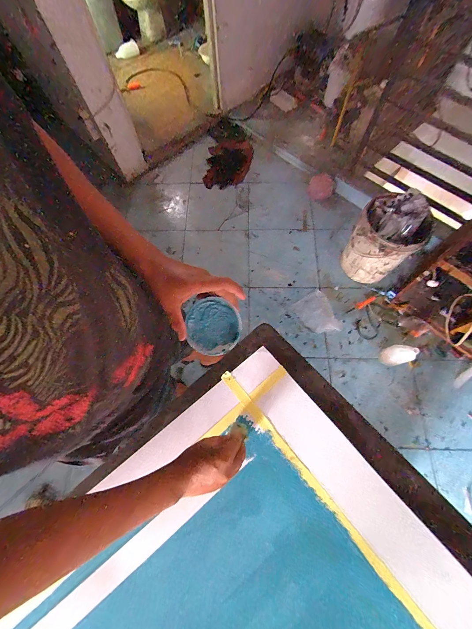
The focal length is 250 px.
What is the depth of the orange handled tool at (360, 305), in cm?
134.0
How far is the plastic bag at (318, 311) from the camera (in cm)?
130.7
